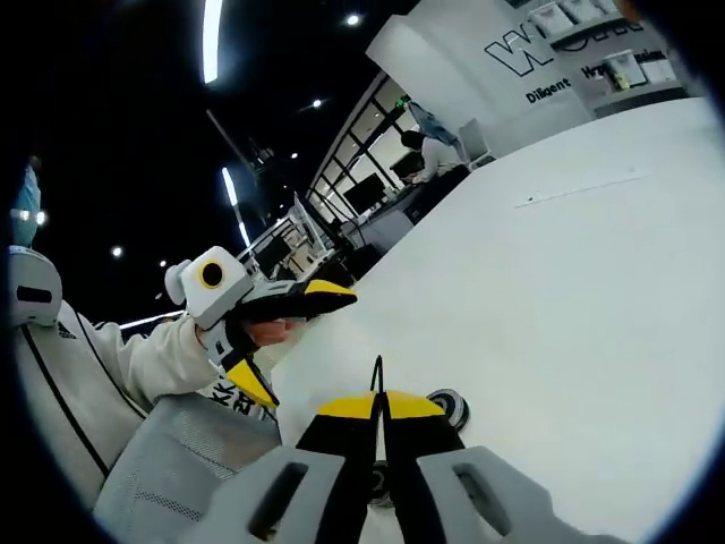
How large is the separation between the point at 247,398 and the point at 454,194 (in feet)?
3.67

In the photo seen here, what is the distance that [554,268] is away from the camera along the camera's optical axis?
0.21 m

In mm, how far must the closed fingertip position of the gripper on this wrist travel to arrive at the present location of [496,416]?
96

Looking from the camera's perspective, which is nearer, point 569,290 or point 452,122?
point 569,290

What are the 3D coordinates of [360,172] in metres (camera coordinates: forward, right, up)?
(4.598, -0.290, 2.167)

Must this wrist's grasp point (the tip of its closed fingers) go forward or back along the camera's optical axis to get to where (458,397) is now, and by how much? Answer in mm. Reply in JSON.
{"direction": "forward", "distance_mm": 35}

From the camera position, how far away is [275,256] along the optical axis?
3.58 meters

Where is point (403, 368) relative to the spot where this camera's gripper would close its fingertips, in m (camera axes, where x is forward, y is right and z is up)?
(0.138, 0.030, -0.044)

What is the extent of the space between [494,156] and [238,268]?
2.32 metres

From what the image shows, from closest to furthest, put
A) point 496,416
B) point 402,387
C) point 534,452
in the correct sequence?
point 534,452, point 496,416, point 402,387

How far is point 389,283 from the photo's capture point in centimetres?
53.7

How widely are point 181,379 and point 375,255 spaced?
2.51m

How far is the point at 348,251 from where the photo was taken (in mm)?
945

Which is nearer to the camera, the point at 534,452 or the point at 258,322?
the point at 534,452

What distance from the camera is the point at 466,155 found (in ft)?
6.82

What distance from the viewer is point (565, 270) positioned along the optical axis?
7.63 inches

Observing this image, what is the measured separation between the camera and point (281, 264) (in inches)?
152.08

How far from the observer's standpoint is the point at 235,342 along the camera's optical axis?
0.674ft

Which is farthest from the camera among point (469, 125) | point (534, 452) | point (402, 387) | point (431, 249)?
point (469, 125)

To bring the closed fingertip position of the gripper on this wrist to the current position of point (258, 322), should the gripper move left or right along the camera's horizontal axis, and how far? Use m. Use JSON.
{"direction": "left", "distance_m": 0.133}

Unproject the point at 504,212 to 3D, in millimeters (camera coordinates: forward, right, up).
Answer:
(412, 256, 129)

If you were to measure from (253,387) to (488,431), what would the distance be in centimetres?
18.4

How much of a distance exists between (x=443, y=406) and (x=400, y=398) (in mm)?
92

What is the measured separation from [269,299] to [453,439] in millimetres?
214

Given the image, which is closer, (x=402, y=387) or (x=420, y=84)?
(x=402, y=387)

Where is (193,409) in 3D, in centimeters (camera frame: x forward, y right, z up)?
(23.6, -26.8, -19.4)

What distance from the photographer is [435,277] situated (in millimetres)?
407
